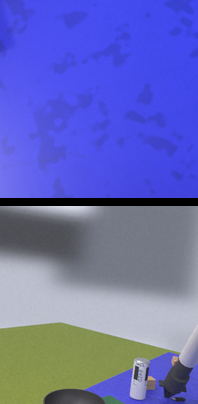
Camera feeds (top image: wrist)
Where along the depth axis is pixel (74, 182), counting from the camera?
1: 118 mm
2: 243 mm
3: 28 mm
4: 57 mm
1
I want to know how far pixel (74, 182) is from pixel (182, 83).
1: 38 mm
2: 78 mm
1
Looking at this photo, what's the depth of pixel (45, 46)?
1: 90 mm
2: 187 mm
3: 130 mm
3
